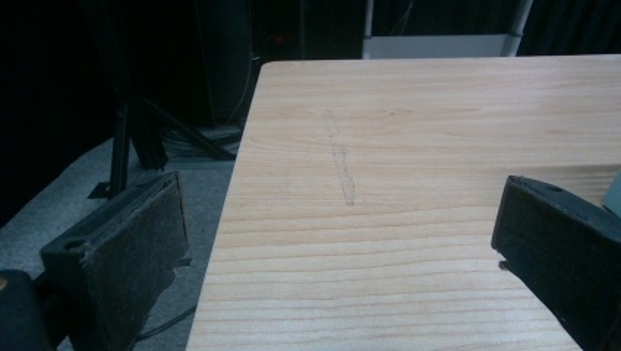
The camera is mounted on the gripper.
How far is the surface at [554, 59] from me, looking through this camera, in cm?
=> The surface at [554, 59] sits about 49 cm away.
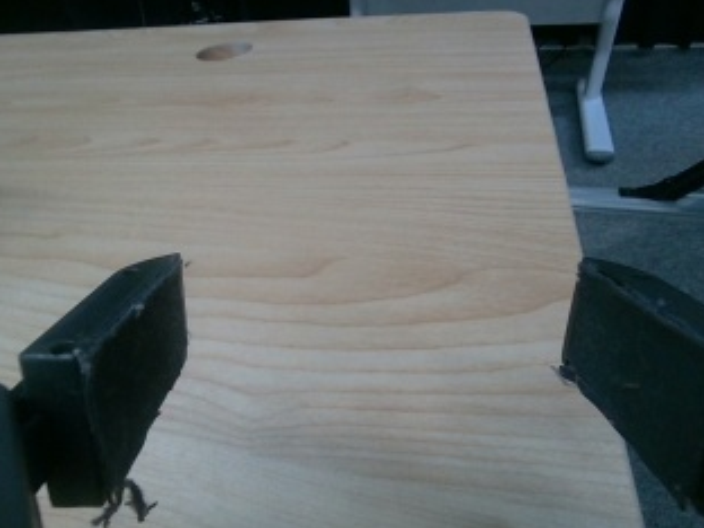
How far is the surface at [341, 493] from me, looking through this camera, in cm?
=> The surface at [341, 493] sits about 13 cm away.
